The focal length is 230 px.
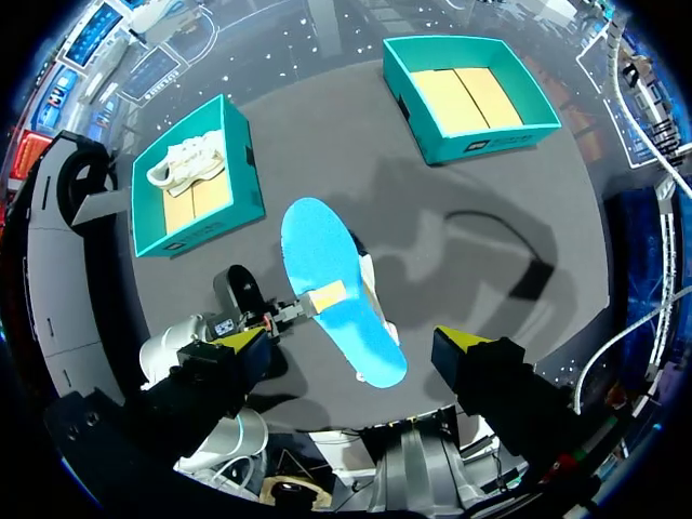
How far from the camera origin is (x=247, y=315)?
0.699 feet

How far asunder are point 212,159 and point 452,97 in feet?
2.103

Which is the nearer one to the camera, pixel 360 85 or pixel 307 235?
pixel 307 235

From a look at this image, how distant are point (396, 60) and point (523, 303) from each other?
0.648 m

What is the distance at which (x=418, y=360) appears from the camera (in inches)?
18.92

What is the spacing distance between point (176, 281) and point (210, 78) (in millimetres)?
597

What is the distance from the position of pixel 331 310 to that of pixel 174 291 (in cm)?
60.5

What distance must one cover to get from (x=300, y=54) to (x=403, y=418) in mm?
1004

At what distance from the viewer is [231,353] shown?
7.1cm

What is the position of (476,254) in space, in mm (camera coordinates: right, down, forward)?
(288, 13, 470)

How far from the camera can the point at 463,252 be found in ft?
1.553

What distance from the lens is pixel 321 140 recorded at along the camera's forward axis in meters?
0.506

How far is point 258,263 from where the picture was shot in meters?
0.519

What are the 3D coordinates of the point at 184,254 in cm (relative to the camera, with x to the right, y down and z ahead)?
(-48.7, 1.7, 54.4)

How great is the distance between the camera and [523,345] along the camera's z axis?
449 millimetres

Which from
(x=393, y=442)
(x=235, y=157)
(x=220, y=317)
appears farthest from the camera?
(x=393, y=442)

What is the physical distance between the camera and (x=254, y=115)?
52.6 centimetres

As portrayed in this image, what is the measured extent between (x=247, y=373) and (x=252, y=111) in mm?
673

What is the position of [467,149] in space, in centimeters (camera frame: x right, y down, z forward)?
(25.5, -21.6, 42.0)

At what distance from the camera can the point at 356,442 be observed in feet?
2.325

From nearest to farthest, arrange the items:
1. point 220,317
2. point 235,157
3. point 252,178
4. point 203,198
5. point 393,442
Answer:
1. point 220,317
2. point 235,157
3. point 252,178
4. point 203,198
5. point 393,442

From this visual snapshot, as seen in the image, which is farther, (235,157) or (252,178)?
(252,178)

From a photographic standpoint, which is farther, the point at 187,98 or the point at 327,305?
the point at 187,98
